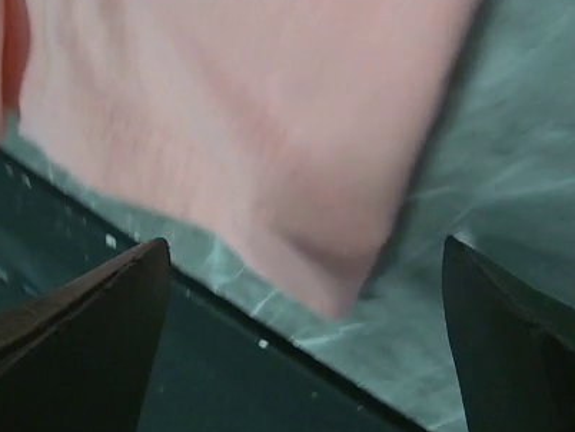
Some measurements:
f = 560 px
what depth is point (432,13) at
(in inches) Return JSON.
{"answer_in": 5.2}
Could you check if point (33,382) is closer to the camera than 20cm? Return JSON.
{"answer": true}
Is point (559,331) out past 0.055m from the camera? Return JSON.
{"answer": true}
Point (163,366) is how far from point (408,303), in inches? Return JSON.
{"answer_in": 5.2}
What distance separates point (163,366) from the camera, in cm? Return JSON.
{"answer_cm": 25.8}
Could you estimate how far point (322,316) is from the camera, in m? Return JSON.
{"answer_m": 0.196}
